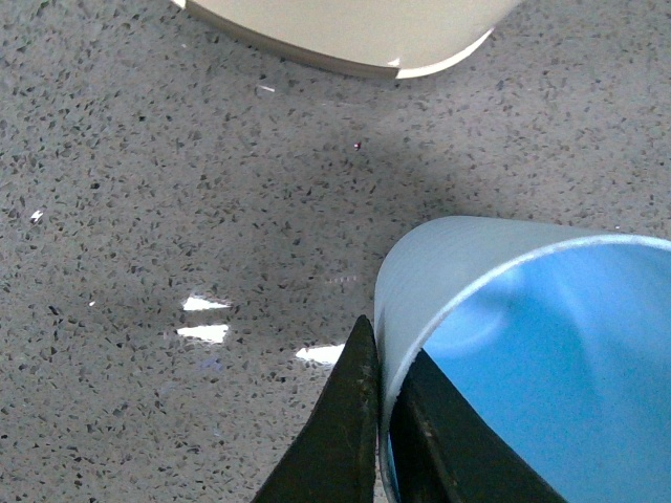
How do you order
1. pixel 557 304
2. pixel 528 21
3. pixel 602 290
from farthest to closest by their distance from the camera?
pixel 528 21 → pixel 557 304 → pixel 602 290

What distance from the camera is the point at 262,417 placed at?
0.526 ft

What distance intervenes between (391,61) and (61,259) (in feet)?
0.425

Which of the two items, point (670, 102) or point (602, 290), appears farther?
point (670, 102)

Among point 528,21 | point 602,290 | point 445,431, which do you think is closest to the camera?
point 445,431

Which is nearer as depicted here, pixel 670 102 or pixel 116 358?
pixel 116 358

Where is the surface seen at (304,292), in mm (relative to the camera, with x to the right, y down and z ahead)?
(-12, 13, 160)

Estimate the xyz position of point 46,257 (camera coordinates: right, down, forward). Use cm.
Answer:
(-9.9, 0.0, 14.2)

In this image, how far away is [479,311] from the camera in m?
0.163

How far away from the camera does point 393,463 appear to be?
8.2cm

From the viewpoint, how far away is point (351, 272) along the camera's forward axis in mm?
163

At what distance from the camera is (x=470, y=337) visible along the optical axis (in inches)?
6.43

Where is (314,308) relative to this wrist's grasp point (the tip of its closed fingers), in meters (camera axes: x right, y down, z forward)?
(-0.018, 0.001, 0.060)

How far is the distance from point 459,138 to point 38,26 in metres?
0.154

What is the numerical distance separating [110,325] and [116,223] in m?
0.036

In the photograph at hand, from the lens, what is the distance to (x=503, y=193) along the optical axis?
174 mm

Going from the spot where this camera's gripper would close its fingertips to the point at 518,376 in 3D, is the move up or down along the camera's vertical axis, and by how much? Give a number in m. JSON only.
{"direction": "down", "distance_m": 0.022}

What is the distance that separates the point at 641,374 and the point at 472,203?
8.6cm

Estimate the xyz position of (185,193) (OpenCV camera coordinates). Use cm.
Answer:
(-5.4, -2.3, 14.9)

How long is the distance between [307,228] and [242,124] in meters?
0.045

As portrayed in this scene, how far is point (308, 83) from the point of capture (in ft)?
0.510

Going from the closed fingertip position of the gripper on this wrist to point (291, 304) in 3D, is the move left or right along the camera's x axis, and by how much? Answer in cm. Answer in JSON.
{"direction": "left", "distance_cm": 2.7}

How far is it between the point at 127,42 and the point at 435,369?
0.478 ft

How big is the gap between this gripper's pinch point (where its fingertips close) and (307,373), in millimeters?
70

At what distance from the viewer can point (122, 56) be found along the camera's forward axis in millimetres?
142

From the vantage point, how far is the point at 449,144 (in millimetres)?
168

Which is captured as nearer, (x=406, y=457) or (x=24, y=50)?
(x=406, y=457)
